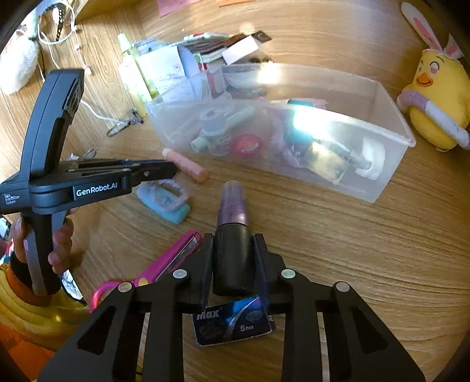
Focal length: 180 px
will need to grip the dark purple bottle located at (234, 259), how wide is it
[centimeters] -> About 2.3 cm, judging by the image.
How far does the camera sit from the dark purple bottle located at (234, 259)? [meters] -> 0.097 m, roughly.
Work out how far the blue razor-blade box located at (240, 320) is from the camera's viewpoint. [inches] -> It's roughly 3.7 in from the lens.
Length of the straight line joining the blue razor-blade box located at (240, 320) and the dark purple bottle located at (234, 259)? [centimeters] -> Somewhere around 4.2 cm.
